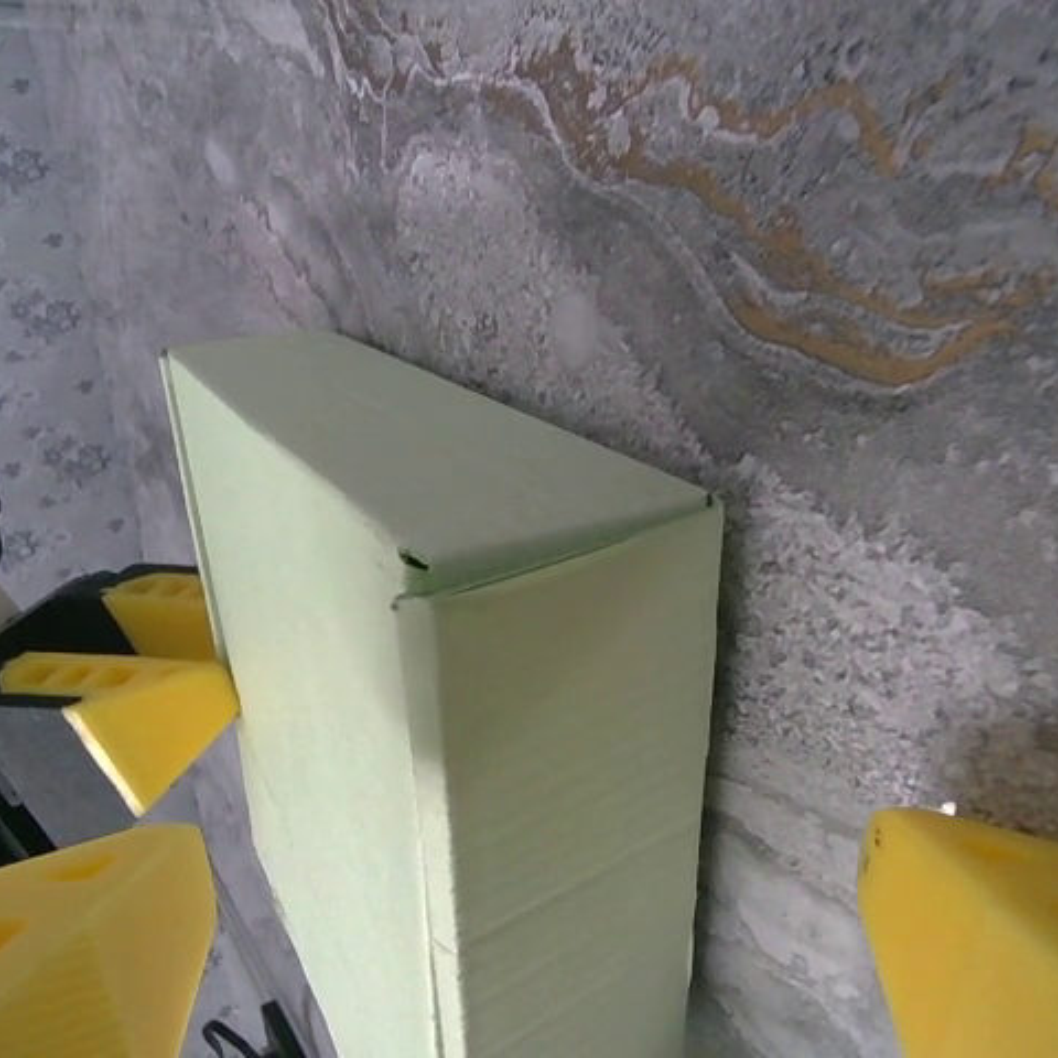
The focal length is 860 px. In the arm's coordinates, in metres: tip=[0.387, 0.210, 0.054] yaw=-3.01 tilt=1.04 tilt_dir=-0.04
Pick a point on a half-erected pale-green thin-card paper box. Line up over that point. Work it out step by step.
Half-erected pale-green thin-card paper box: at (466, 600)
Spot straight below the gripper: (790, 750)
Offset right in the image ≈ -0.005 m
Offset up in the image ≈ 0.028 m
Image right, in the arm's axes = (cos(yaw), sin(yaw)) = (cos(-3.01), sin(-3.01)) = (-0.991, -0.131)
Image up, in the arm's axes = (-sin(yaw), cos(yaw)) = (0.131, -0.991)
Move = offset right * image right + offset up * image up = -0.005 * (-0.991, -0.131) + 0.028 * (0.131, -0.991) = (0.009, -0.027) m
New position = tip + move = (0.387, 0.210) + (0.009, -0.027) = (0.396, 0.183) m
Length of the move = sqrt(0.009^2 + (-0.027)^2) = 0.028 m
Already lined up (within 0.02 m)? 0.028 >= 0.02, so no
